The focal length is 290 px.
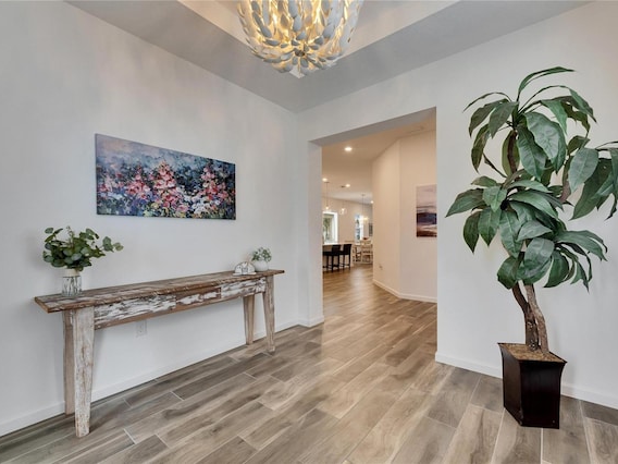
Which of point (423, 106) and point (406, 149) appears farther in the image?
point (406, 149)

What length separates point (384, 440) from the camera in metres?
1.63

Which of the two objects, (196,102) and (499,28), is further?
(196,102)

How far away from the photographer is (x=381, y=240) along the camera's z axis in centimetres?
630

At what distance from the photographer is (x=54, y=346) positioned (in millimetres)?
1963

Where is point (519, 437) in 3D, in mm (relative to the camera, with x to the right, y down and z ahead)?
(1210, 1179, 1629)

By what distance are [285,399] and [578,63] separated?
3.17m

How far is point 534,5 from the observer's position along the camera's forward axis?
2.00m

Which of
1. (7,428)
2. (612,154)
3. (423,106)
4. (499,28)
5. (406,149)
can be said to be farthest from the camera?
(406,149)

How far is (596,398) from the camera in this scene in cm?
193

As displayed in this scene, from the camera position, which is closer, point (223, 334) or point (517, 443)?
point (517, 443)

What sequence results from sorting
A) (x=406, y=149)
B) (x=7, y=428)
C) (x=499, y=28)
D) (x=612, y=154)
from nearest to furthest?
1. (x=612, y=154)
2. (x=7, y=428)
3. (x=499, y=28)
4. (x=406, y=149)

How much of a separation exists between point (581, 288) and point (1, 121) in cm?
395

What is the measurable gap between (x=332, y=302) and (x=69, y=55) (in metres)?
4.38

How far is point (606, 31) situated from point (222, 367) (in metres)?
3.86

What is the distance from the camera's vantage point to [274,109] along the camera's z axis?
11.6ft

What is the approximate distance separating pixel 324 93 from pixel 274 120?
0.69 m

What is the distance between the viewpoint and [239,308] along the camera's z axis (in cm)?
310

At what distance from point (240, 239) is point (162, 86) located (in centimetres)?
156

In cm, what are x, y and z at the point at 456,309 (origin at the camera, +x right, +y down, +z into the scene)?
(131, 69, 254)

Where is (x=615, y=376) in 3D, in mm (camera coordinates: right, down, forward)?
(2053, 967, 1886)

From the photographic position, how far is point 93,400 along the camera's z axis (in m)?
2.10

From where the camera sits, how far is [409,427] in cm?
174
